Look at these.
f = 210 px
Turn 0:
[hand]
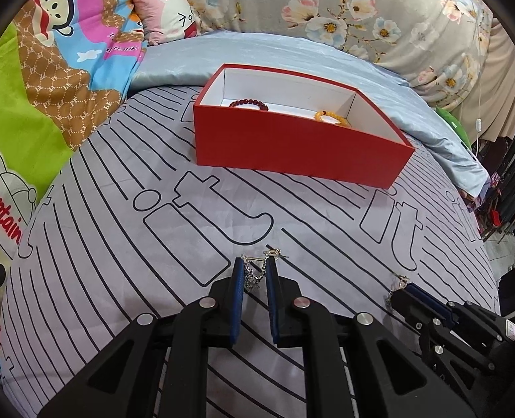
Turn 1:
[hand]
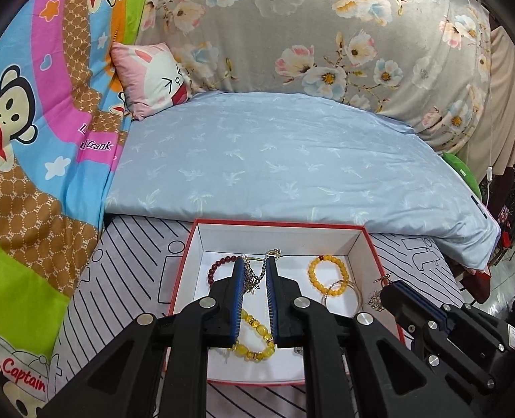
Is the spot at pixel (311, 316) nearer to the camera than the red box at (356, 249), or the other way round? The spot at pixel (311, 316) sits closer.
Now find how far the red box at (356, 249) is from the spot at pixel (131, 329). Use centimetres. I'd say 29.0 centimeters.
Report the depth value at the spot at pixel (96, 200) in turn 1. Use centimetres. Roughly 29.1 centimeters from the viewpoint.
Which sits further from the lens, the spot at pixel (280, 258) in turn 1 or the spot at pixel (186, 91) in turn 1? That would be the spot at pixel (186, 91) in turn 1.
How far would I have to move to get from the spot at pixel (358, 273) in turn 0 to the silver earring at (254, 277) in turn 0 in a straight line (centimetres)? 8.6 centimeters
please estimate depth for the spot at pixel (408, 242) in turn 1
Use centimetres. It's 32.2 centimeters away.
